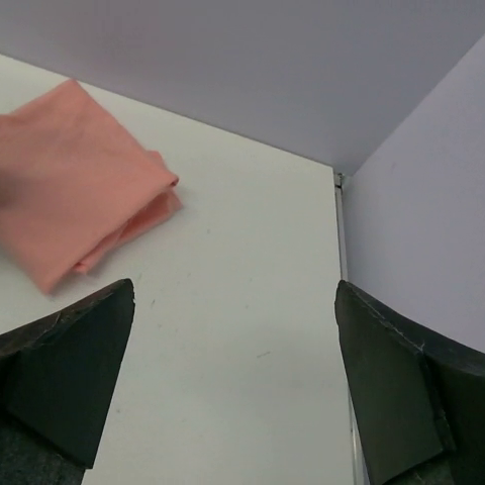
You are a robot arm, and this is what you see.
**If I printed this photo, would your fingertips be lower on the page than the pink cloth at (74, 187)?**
Yes

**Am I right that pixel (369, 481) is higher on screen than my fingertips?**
No

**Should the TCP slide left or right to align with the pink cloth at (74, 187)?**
Left

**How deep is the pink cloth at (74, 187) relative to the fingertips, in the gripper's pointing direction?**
About 27.4 cm

